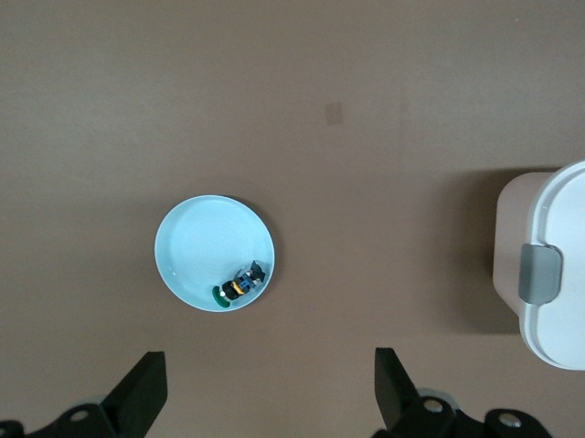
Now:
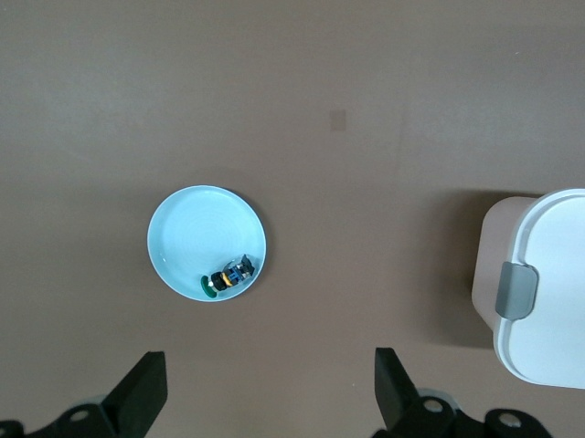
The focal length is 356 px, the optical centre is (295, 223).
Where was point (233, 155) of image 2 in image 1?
[231, 161]
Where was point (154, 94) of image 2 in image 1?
[145, 108]
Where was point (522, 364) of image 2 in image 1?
[553, 350]
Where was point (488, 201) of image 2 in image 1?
[501, 179]
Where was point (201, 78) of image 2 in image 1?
[190, 86]
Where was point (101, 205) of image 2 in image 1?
[106, 226]
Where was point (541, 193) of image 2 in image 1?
[558, 167]
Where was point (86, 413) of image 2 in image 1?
on the gripper
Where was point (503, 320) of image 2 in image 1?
[528, 306]
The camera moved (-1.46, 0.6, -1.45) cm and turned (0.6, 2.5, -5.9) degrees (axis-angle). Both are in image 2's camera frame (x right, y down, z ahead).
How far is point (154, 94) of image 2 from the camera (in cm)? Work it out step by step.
In image 1: (145, 108)
Lens distortion: small
Corrected for the turn = (145, 108) rotated by (-0.6, -2.5, 5.9) degrees = (140, 94)
Parallax in x = 140 - 154 = -14 px
Pixels from centre = 140 - 295 = -155 px
Depth = (focal length * move right - pixels from centre * move ahead) / parallax = (356 * (-1.46) - (-155) * (-1.45)) / (-14) = (-519.76 - 224.75) / (-14) = -744.51 / (-14) = 53.2 cm
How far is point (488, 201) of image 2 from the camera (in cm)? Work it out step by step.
In image 1: (501, 179)
Lens distortion: small
Corrected for the turn = (501, 179) rotated by (-0.6, -2.5, 5.9) degrees = (484, 204)
Parallax in x = 484 - 488 = -4 px, too small to triangulate
Estimated depth ≈ 52.9 cm
